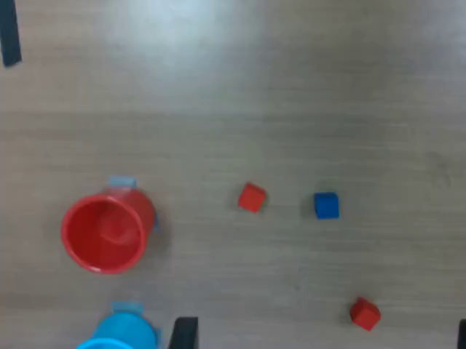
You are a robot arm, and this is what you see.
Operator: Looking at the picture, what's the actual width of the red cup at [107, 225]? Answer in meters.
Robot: 0.107m
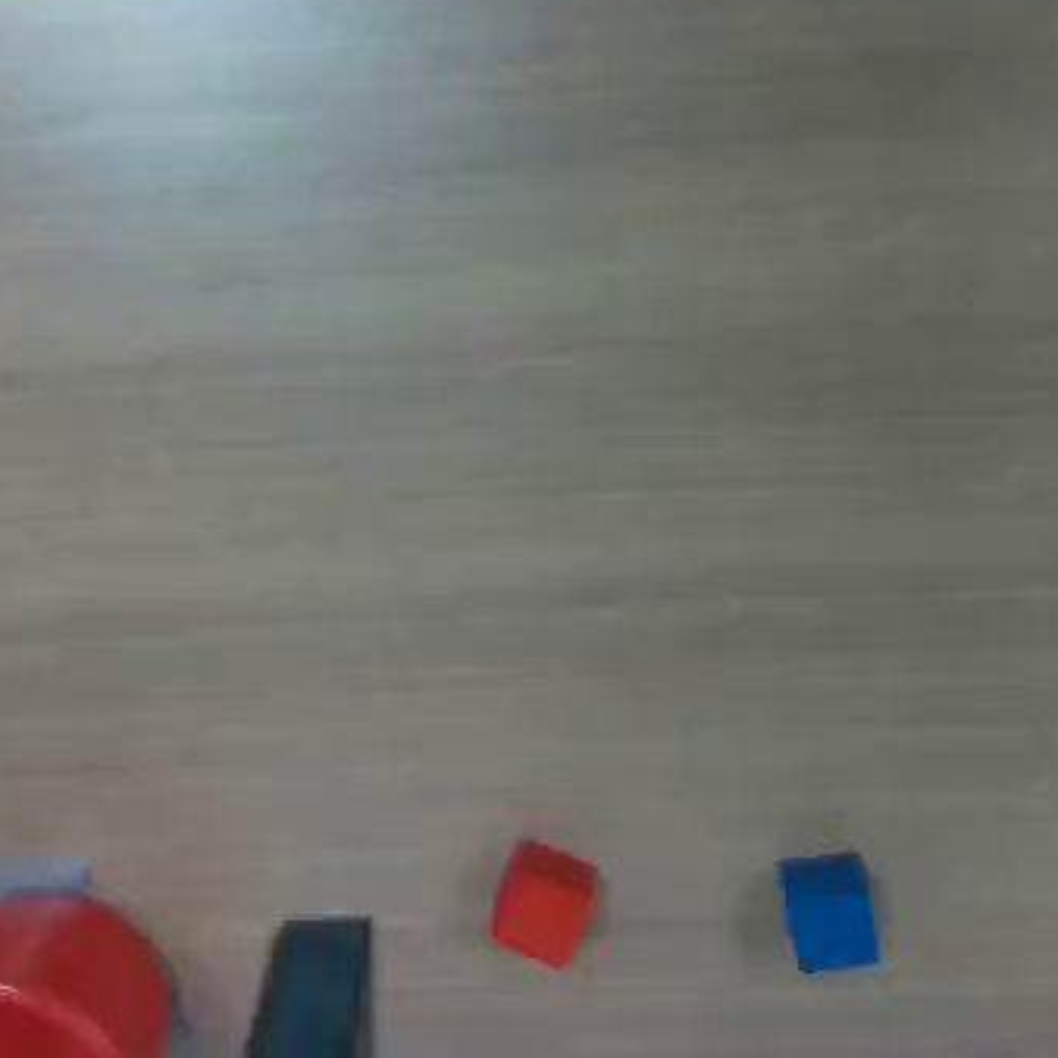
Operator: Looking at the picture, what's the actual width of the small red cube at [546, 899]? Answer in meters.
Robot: 0.029m
